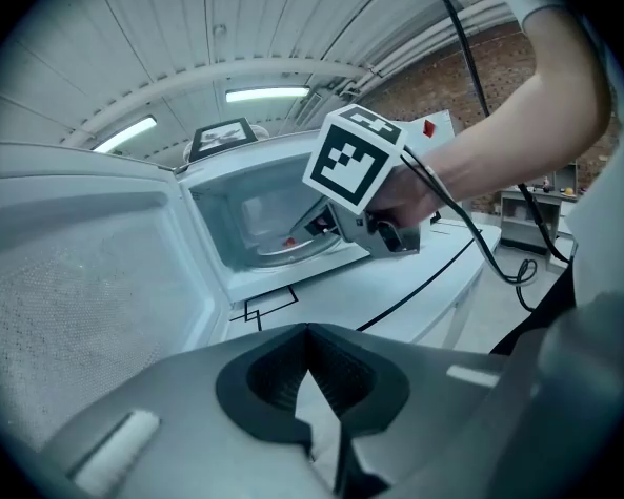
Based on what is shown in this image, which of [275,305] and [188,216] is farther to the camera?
[275,305]

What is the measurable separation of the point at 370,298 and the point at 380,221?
0.124 meters

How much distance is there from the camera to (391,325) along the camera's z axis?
0.573ft

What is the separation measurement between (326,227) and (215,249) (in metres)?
0.192

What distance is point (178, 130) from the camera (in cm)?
186.4

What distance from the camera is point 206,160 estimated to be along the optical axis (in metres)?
0.188

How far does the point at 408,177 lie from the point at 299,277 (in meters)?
0.225

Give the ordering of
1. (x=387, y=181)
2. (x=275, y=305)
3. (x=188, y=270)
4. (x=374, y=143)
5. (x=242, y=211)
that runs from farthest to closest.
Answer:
(x=242, y=211) → (x=275, y=305) → (x=188, y=270) → (x=387, y=181) → (x=374, y=143)

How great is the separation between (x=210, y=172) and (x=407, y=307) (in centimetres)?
33.7

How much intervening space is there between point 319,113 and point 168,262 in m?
3.888

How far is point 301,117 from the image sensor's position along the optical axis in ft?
9.373

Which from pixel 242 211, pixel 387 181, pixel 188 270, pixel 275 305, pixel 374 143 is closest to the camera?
pixel 374 143

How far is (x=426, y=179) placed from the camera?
0.397 ft

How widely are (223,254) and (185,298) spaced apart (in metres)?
0.149

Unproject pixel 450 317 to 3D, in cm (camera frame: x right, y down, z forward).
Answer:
(17.8, 8.8, 15.8)

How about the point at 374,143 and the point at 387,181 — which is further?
the point at 387,181

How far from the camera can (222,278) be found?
24.4 cm

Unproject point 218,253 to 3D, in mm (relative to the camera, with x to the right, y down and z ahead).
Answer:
(-166, 8, 259)

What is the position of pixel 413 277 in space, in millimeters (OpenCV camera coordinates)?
(171, 48, 243)

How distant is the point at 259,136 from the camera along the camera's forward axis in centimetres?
30.7

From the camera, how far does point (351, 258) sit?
307 mm

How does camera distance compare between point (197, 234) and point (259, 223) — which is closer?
point (197, 234)

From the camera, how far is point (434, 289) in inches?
8.08
